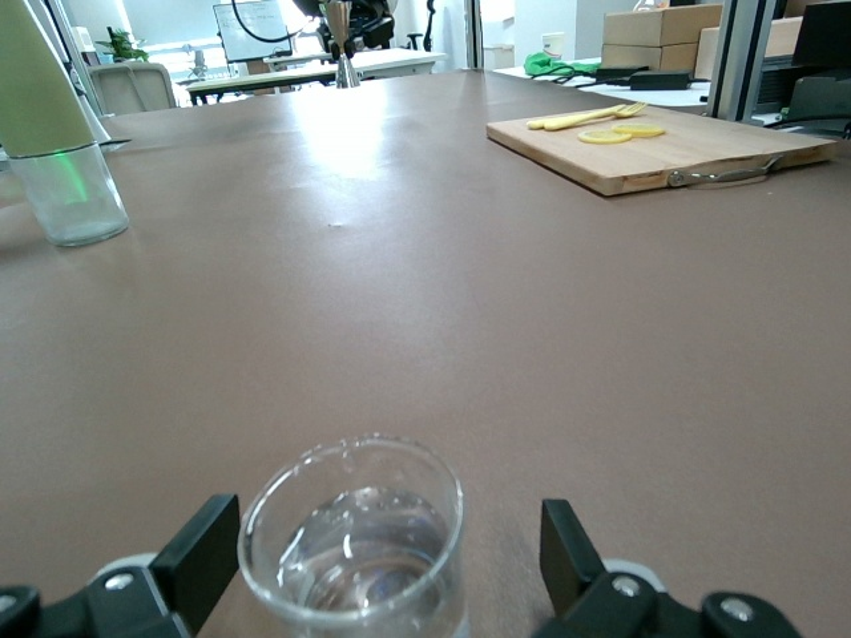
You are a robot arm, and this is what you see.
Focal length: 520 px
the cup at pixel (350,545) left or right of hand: Left
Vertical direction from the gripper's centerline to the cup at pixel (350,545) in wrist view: Down
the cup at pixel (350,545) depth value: 162 millimeters
